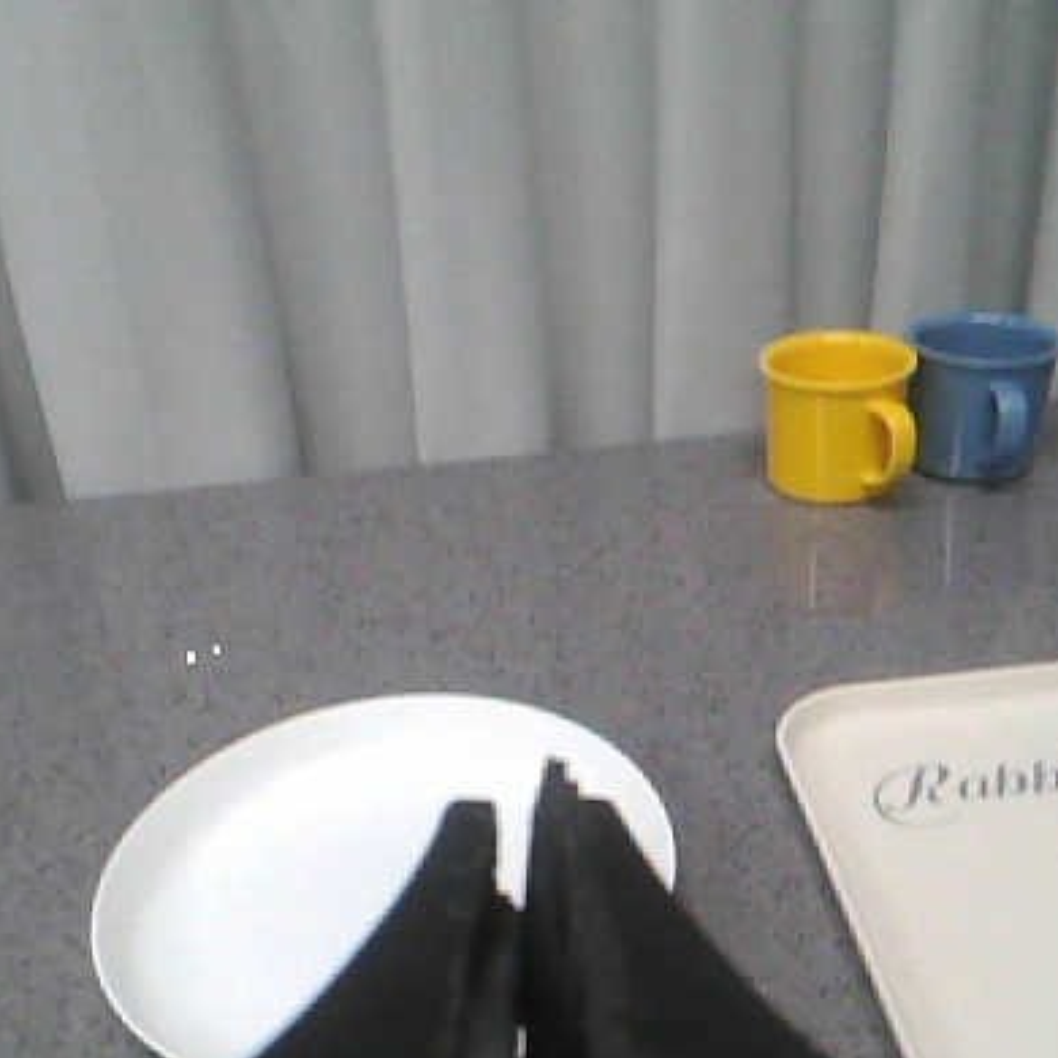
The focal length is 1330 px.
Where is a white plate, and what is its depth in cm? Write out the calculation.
Pixel: (278, 883)
Edges: (95, 967), (613, 744)
Size in pixels = sqrt((613 - 95)**2 + (967 - 744)**2) = 564 px
Physical size ~ 18.5 cm
Depth = focal length * physical size / size in pixels = 1330 * 18.5 / 564 = 43.6 cm
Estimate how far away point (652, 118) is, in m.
0.68
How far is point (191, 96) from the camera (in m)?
0.64
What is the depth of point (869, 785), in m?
0.47
